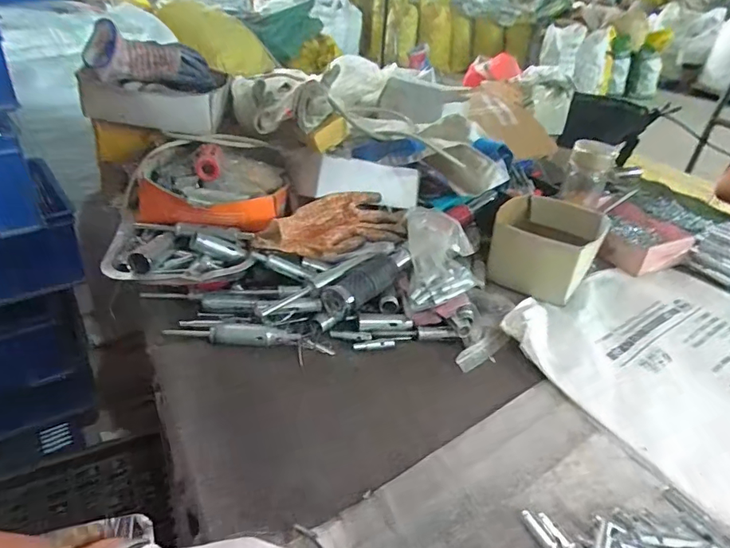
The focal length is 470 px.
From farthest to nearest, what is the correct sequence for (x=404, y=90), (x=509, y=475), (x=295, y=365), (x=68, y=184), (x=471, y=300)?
(x=68, y=184) → (x=404, y=90) → (x=471, y=300) → (x=295, y=365) → (x=509, y=475)

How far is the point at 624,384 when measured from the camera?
0.556m

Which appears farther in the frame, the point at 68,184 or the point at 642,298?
the point at 68,184

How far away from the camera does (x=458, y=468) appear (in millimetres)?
445

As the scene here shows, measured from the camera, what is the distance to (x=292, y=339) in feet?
1.806

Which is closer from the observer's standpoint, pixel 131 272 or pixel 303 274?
pixel 131 272

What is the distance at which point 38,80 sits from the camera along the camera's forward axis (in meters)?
0.894

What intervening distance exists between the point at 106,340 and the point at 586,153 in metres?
1.208

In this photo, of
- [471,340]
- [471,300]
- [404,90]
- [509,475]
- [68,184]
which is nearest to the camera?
[509,475]

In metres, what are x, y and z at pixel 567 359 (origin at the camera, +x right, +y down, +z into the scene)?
(0.246, 0.104, 0.572)

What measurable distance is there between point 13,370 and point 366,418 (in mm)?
647

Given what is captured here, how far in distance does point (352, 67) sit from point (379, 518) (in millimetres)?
668

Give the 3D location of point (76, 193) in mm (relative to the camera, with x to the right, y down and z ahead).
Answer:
(-628, -176, 1023)

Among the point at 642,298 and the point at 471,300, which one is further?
the point at 642,298

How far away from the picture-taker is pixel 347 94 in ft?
2.604

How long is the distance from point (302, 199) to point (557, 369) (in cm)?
39.5

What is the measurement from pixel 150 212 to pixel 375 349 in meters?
0.334

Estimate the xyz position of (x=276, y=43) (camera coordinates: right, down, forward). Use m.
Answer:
(-0.418, -1.095, 2.235)

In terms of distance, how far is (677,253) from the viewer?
0.794m

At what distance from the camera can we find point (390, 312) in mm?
602

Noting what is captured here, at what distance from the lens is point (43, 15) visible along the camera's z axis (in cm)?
95.2

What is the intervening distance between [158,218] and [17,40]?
2.098 ft

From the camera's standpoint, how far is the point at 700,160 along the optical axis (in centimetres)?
209.3
